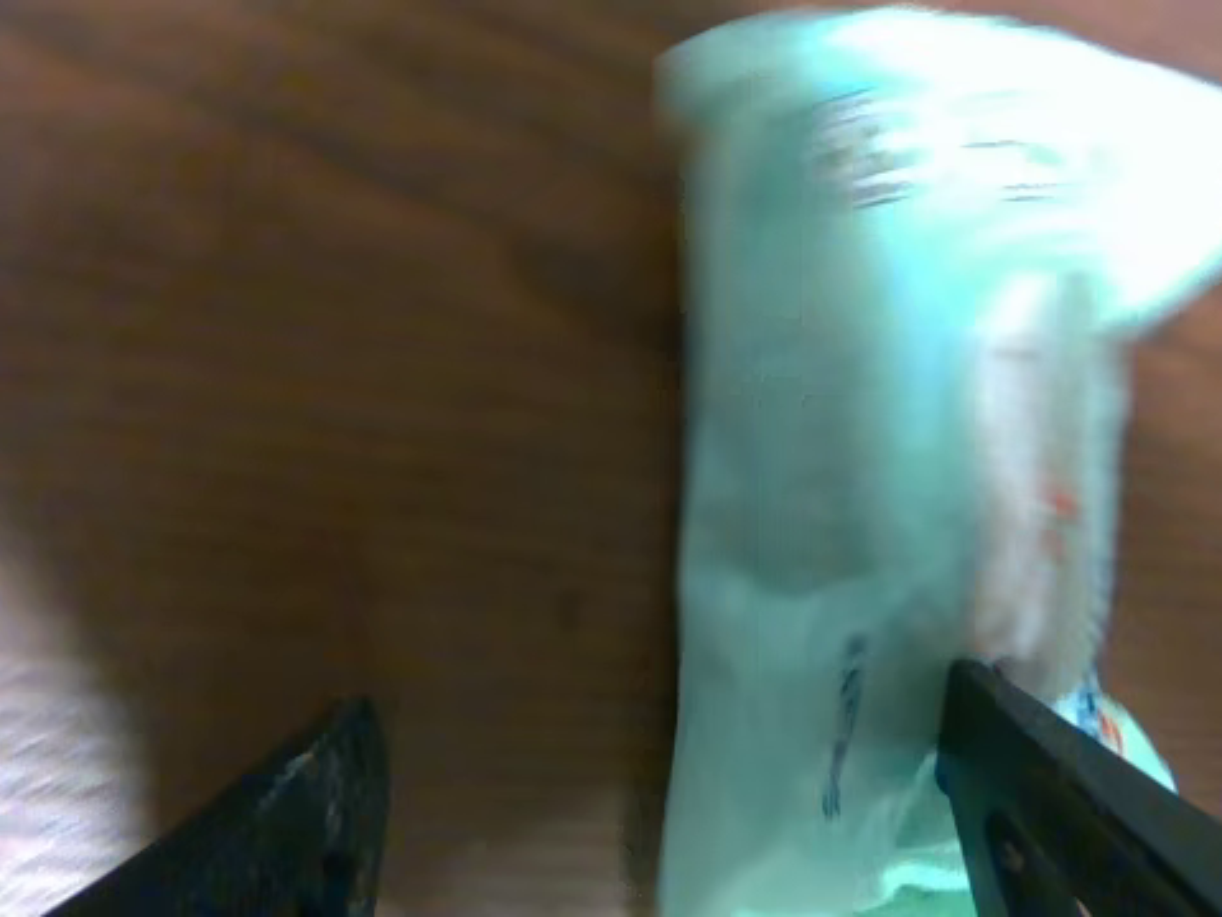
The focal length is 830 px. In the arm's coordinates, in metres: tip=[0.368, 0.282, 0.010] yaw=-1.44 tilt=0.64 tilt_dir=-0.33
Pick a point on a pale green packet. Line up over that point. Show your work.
Pale green packet: pixel (973, 189)
Where the gripper would land: (602, 732)
Gap right in the image ≈ 0.033 m
Gap up in the image ≈ 0.065 m
Image right, in the arm's axes = (cos(yaw), sin(yaw)) = (cos(-1.44), sin(-1.44)) = (0.130, -0.991)
Image up, in the arm's axes = (-sin(yaw), cos(yaw)) = (0.991, 0.130)
Move = gap right · image right + gap up · image up = 0.033 · (0.130, -0.991) + 0.065 · (0.991, 0.130) = (0.069, -0.024) m
New position = tip + move = (0.368, 0.282) + (0.069, -0.024) = (0.437, 0.258) m
Distance to move = √(0.069² + (-0.024)²) = 0.073 m
Lined up to begin with (within 0.02 m)? 0.073 ≥ 0.02, so no
